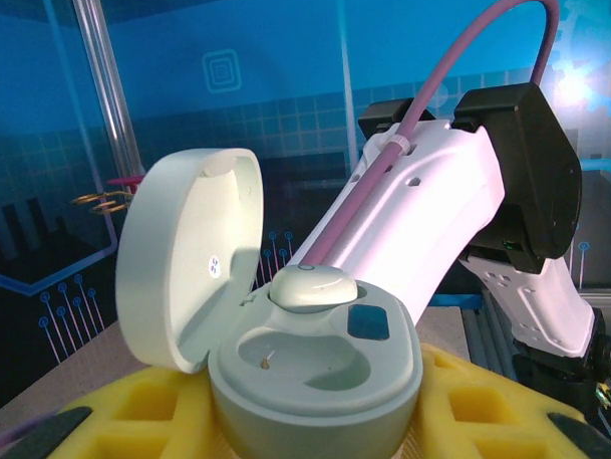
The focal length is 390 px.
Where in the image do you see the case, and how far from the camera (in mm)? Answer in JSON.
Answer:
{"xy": [317, 393], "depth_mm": 61}

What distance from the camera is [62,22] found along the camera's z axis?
0.74 m

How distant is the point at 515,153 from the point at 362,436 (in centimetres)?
16.2

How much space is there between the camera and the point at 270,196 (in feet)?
2.68

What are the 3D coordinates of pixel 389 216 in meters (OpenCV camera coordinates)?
(0.036, -0.005, 0.164)

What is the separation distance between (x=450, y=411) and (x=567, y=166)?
202 millimetres

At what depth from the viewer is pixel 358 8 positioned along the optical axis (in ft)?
2.19

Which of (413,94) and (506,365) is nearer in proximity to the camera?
(506,365)

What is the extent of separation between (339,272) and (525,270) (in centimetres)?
20.5

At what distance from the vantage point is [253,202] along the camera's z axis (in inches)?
3.96

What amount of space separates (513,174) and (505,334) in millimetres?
518

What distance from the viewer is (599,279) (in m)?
0.69

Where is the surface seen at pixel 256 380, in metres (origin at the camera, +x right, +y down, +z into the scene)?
(-0.008, 0.025, 0.065)

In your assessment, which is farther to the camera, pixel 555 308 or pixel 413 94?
pixel 413 94

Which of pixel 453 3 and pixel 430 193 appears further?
pixel 453 3

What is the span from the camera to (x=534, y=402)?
0.210ft

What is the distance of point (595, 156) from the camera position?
2.090 ft

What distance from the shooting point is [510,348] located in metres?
0.58
